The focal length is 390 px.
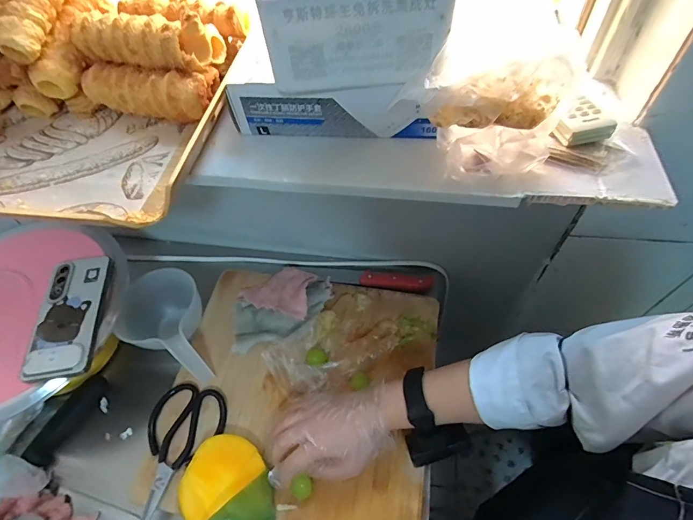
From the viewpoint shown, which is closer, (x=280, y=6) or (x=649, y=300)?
(x=280, y=6)

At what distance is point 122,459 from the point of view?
0.572m

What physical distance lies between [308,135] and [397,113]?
97 mm

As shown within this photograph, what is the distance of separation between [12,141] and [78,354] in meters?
0.251

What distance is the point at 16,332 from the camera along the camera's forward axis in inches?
20.02

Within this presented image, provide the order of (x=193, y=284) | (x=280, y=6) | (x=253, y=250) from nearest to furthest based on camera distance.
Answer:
1. (x=280, y=6)
2. (x=193, y=284)
3. (x=253, y=250)

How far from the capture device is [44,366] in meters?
0.448

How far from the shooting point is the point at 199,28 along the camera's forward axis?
384 millimetres

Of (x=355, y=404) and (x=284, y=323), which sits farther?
(x=284, y=323)

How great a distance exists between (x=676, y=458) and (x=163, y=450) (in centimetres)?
52.5

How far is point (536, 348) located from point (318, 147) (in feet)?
0.985

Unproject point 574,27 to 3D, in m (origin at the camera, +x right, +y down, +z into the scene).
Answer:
(0.269, -0.275, 0.464)

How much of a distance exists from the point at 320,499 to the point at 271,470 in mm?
69

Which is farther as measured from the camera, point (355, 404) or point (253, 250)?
point (253, 250)

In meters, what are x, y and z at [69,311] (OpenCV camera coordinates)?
(-0.346, 0.064, 0.489)

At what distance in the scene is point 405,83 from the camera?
346mm

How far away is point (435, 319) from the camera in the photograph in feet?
1.914

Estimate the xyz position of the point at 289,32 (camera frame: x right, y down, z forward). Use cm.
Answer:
(-4.5, -18.1, 31.2)

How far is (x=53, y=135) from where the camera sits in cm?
43.9

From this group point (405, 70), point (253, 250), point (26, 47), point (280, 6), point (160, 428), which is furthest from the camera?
point (253, 250)

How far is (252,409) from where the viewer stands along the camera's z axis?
530 millimetres

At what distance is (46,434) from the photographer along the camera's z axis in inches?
20.82

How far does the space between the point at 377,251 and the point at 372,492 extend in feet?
1.114
